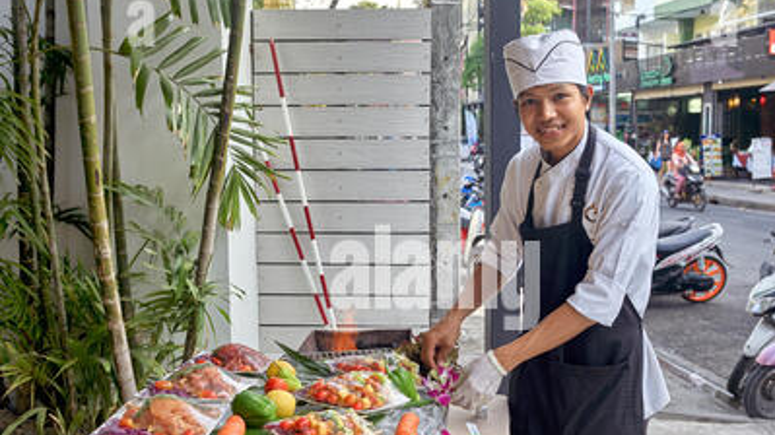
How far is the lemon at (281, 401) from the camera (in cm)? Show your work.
Endpoints: (267, 397), (295, 397)
Real size ~ 6.8 cm
Size in pixels = 295 - 267 = 28 px
Focal length ~ 860 px
Distance = focal length * real size / size in pixels = 860 * 6.8 / 28 = 208.9 cm
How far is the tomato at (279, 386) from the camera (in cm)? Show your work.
Endpoints: (264, 387), (290, 385)
Real size ~ 6.8 cm
Size in pixels = sqrt((290 - 264)**2 + (387 - 385)**2) = 26 px
Distance = focal length * real size / size in pixels = 860 * 6.8 / 26 = 224.9 cm
